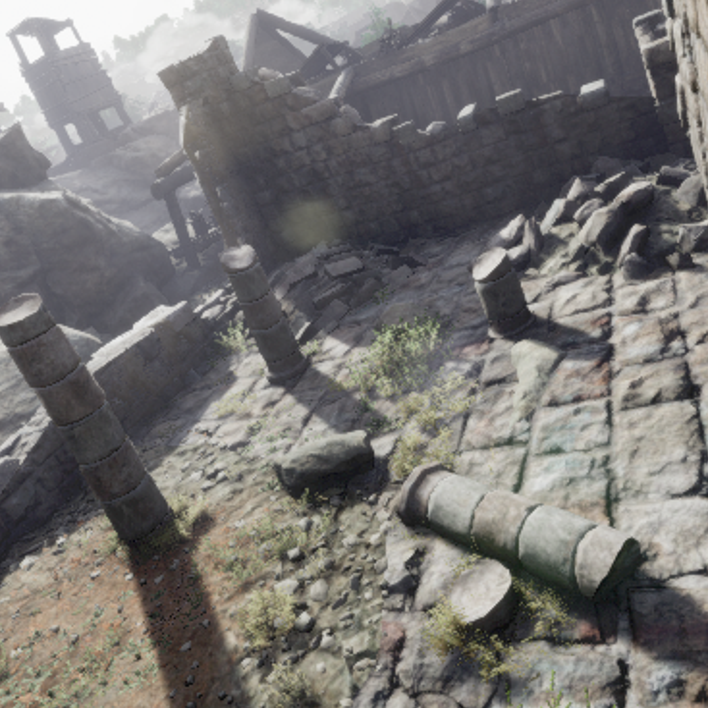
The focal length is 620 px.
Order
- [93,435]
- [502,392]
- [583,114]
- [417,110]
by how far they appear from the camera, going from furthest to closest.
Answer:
[417,110]
[583,114]
[502,392]
[93,435]

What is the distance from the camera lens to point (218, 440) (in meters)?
9.46

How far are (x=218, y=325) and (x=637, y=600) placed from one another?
32.1 feet

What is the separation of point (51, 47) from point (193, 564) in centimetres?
4212

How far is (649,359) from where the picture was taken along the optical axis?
691 cm

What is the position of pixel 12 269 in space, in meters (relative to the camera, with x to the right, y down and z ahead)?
(-9.20, -2.39, 16.71)

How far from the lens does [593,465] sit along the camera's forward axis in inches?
233

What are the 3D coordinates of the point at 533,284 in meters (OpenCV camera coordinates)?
(2.86, -1.15, 9.65)

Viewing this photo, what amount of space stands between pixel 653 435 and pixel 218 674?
441 cm

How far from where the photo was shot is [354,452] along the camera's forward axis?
23.8 feet

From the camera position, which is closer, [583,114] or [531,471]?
[531,471]

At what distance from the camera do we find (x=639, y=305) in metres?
7.91

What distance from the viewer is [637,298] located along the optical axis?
8079 millimetres

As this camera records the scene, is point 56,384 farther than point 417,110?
No

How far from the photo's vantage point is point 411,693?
192 inches

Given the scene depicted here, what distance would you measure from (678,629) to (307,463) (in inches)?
159

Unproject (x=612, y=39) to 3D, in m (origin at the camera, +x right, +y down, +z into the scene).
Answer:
(7.05, -8.59, 15.75)

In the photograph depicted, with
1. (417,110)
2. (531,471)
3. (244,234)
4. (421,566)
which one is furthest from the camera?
(417,110)

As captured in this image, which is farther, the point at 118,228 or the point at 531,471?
the point at 118,228

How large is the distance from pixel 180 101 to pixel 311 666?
12.5m

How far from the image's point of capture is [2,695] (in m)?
6.21

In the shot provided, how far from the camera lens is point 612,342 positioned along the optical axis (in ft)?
24.6

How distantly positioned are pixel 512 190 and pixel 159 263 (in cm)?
1203
